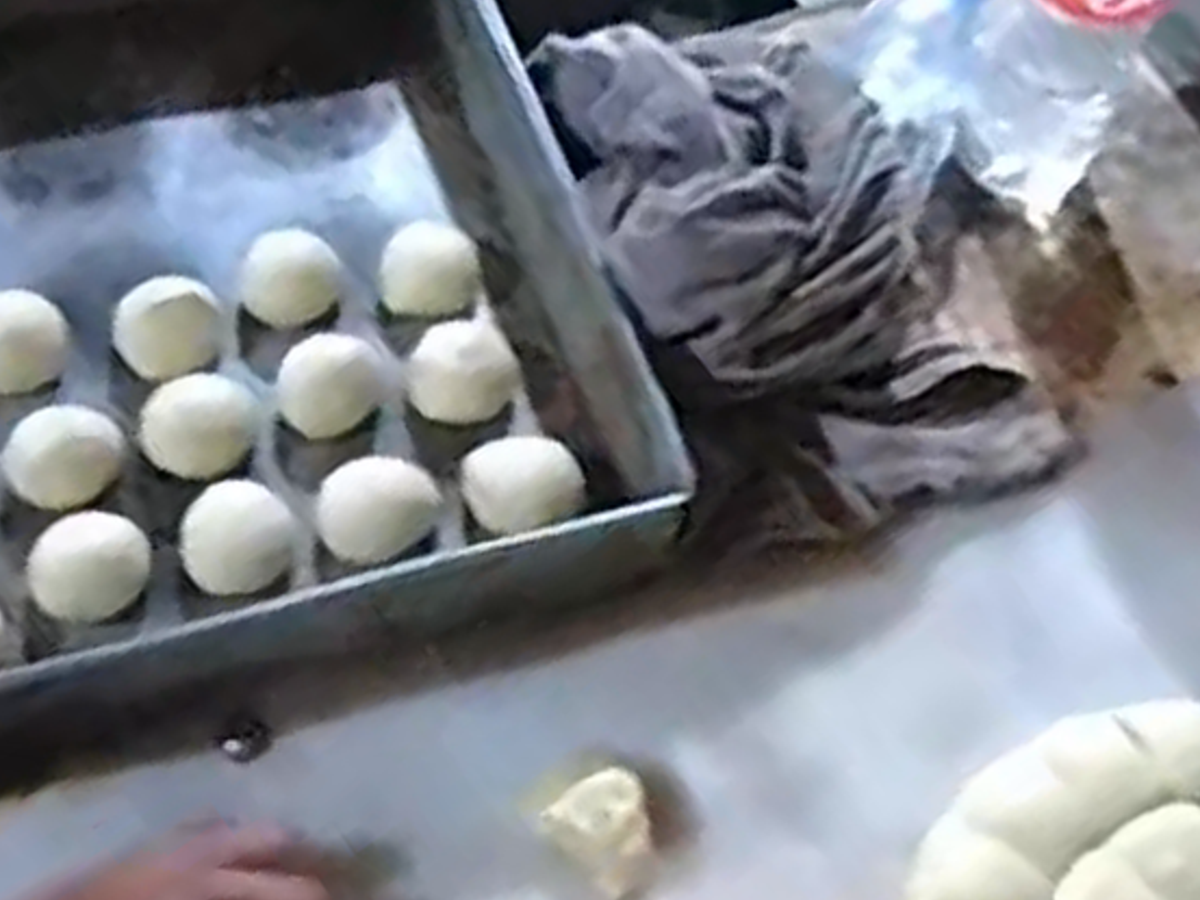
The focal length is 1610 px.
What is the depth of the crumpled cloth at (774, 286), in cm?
71.7
